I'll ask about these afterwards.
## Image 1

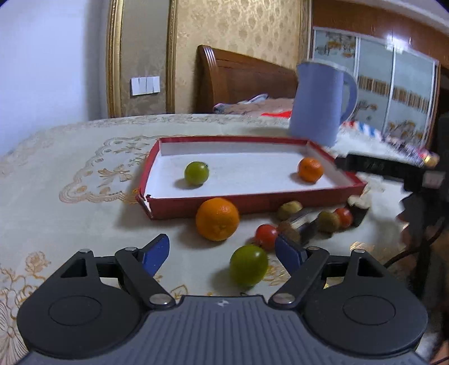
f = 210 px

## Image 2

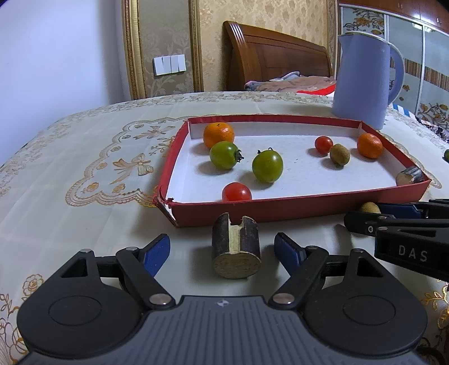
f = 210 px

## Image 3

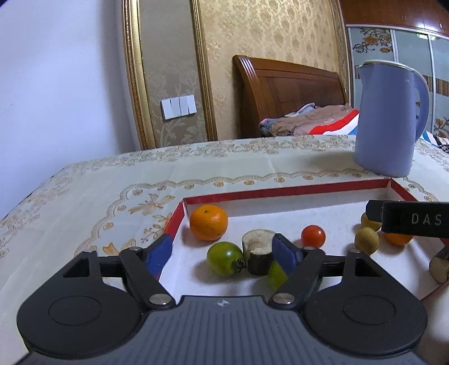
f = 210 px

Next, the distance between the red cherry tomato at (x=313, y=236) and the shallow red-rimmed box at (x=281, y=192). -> About 8.1 centimetres.
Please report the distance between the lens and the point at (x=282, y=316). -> About 5.2 centimetres.
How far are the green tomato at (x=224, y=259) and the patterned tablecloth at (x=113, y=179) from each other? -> About 38.0 centimetres.
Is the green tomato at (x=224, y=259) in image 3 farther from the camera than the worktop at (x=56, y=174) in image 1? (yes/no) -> No.
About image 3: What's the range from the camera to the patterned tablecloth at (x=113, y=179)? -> About 44.7 centimetres.
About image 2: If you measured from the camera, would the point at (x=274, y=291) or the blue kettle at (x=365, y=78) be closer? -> The point at (x=274, y=291).
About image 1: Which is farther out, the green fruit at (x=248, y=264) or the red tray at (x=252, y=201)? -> The red tray.
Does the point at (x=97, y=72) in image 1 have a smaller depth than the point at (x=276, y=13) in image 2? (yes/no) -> Yes.
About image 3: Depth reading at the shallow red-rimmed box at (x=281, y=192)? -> About 26.5 centimetres.
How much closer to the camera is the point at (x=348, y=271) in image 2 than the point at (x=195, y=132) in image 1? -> 46.8 centimetres.
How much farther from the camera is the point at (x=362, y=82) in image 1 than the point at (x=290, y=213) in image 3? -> 235.9 centimetres.
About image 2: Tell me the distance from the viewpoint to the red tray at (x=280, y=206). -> About 16.6 centimetres.
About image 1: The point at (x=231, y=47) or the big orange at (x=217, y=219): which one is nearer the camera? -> The big orange at (x=217, y=219).
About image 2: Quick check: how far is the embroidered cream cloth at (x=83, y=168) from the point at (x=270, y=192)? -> About 27.2 centimetres.
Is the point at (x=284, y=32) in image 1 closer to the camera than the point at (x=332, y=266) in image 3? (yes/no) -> No.
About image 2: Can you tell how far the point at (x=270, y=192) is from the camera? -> About 21.6 centimetres.
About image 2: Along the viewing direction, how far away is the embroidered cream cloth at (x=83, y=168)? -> About 27.3 centimetres.
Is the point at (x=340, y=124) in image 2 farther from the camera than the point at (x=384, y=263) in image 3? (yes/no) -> Yes.
